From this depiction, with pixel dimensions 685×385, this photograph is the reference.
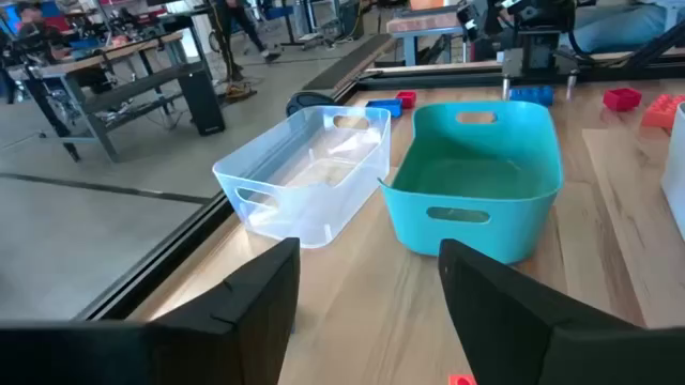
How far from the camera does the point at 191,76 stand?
304.0 centimetres

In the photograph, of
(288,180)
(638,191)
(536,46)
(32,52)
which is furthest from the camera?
(32,52)

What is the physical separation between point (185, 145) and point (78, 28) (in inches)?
61.33

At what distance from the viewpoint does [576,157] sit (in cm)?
41.1

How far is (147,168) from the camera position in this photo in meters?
2.78

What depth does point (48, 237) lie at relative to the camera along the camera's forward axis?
6.927ft

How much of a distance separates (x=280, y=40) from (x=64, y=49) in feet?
9.49

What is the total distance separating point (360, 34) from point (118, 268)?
14.785 ft

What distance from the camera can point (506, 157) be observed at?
0.42 m

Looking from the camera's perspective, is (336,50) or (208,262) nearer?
(208,262)

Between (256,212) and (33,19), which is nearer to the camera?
(256,212)

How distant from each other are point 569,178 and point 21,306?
224.8cm

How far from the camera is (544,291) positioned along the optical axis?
0.236ft

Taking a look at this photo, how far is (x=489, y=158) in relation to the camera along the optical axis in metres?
0.43

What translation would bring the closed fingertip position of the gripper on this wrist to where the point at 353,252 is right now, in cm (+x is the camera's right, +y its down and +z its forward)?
(-0.2, 3.7, 22.9)

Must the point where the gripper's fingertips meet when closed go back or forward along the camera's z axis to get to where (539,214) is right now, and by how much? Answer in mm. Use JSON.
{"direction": "forward", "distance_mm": 141}

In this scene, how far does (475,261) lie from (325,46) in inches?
218.28

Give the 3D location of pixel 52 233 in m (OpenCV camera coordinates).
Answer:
(-1.834, 0.239, 2.152)

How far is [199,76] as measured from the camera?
3053mm

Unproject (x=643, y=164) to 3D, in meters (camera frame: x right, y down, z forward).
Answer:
(0.330, -0.035, 0.379)

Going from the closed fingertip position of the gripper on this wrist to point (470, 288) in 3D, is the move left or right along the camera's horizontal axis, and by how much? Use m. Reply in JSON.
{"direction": "right", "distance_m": 0.021}

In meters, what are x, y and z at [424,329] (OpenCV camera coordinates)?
(0.059, 0.100, 0.256)

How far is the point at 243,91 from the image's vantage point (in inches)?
154.18

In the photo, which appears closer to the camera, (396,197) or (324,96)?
(396,197)

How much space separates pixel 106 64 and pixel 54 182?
111.1 centimetres

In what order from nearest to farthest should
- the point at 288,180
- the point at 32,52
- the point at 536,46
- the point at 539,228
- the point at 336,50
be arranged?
the point at 539,228, the point at 288,180, the point at 536,46, the point at 32,52, the point at 336,50

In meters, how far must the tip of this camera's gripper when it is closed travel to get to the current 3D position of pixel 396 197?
0.17
